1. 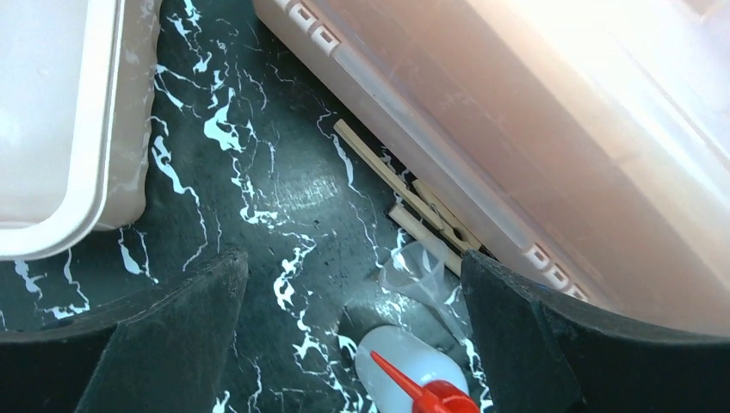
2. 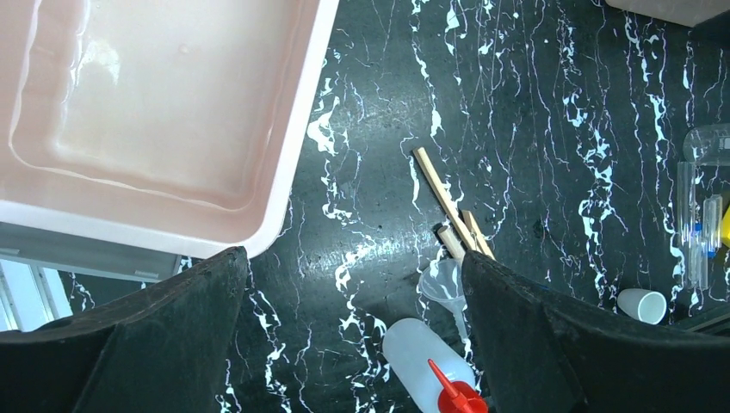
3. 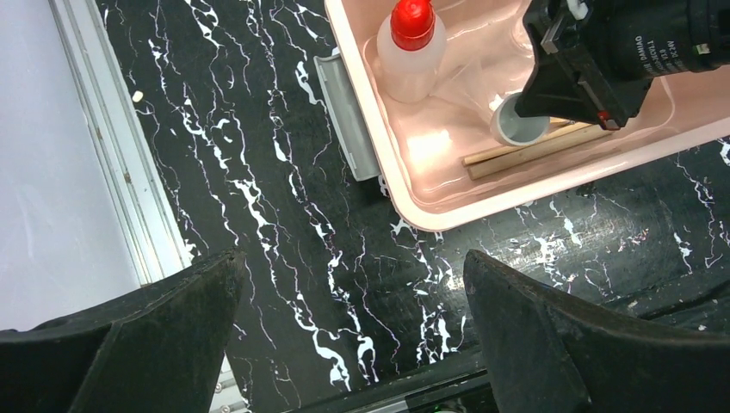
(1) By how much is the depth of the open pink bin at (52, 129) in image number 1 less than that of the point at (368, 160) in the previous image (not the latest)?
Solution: 95 millimeters
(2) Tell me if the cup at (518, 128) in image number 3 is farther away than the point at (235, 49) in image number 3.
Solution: nope
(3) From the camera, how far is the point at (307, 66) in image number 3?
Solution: 422 millimeters
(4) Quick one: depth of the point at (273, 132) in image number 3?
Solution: 427 millimeters
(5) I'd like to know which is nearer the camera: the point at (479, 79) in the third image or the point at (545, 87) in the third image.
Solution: the point at (545, 87) in the third image
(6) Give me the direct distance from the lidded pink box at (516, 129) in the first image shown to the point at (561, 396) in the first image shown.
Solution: 145 millimeters
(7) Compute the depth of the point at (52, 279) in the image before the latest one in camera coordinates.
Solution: 326 millimeters
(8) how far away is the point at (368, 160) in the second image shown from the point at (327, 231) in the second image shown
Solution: 86 millimeters
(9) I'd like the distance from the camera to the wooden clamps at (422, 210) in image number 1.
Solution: 343 millimeters
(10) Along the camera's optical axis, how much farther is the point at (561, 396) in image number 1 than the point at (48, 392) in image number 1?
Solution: 20 millimeters
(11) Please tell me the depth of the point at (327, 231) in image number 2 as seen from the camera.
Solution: 386 millimeters
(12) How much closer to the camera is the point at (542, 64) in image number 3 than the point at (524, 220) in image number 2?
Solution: 193 millimeters
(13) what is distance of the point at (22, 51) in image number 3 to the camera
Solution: 444 millimeters
